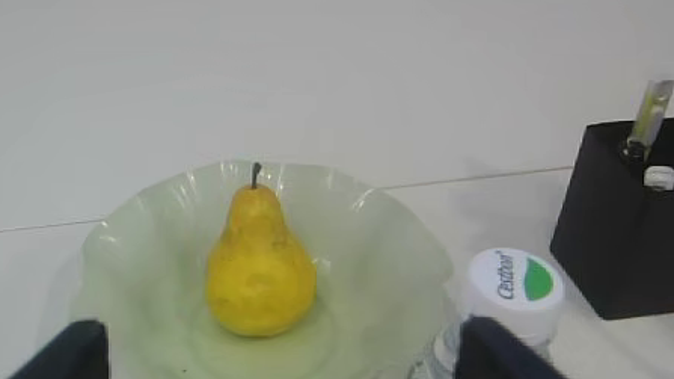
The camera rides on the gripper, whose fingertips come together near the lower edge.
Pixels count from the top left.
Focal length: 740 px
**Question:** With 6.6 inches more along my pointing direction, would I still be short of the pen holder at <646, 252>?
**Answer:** yes

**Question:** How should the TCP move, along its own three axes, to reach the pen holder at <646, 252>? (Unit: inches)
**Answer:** right 8.5 inches, down 5.0 inches, forward 11.6 inches

